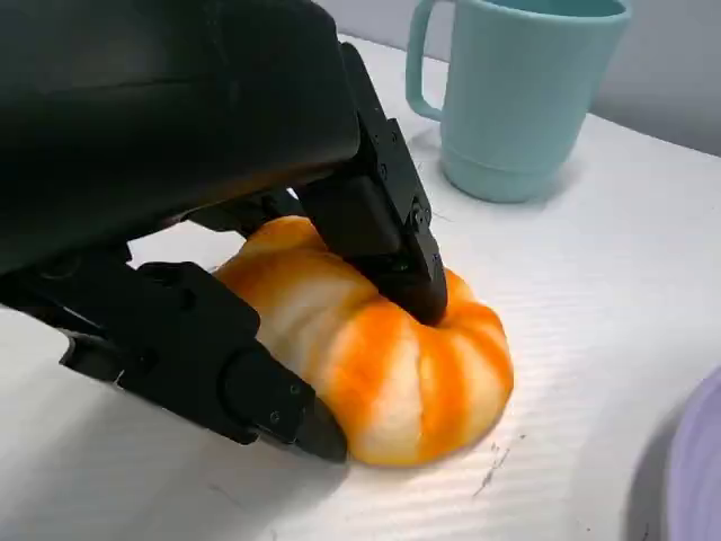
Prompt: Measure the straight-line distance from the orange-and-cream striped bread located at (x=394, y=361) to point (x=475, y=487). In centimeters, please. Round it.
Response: 5 cm

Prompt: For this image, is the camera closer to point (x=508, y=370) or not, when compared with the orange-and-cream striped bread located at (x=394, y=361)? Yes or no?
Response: no

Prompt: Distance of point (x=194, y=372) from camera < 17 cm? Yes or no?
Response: yes

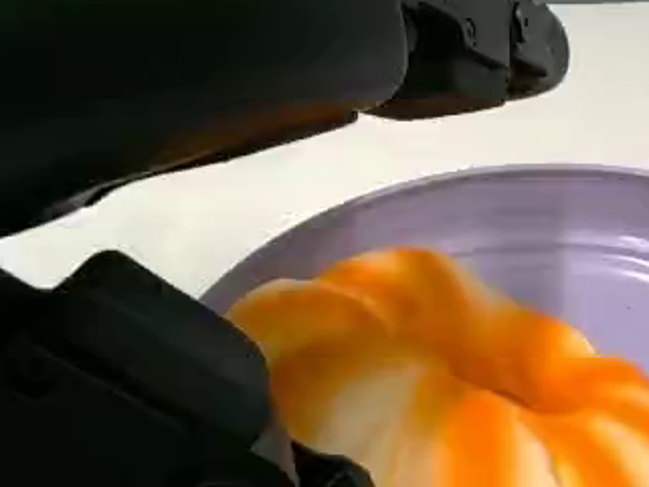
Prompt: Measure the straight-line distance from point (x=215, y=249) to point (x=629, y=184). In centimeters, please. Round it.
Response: 13 cm

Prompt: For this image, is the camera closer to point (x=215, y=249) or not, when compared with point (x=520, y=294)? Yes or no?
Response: no

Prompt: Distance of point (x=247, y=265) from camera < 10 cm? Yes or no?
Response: no

